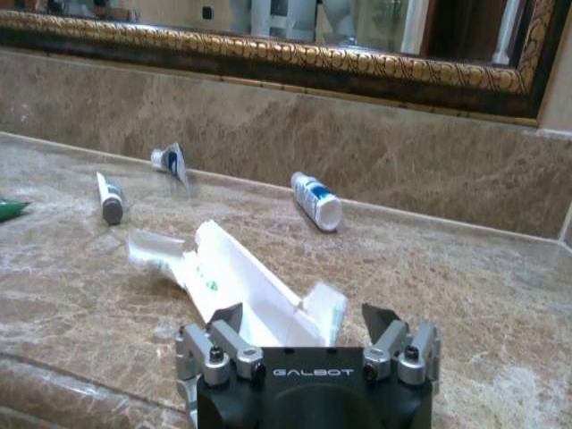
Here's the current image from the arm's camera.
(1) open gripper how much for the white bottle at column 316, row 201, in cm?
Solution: About 4.3 cm
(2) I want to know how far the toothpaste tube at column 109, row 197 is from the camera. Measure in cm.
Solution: About 34.5 cm
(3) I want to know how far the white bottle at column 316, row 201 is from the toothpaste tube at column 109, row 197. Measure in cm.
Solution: About 25.3 cm
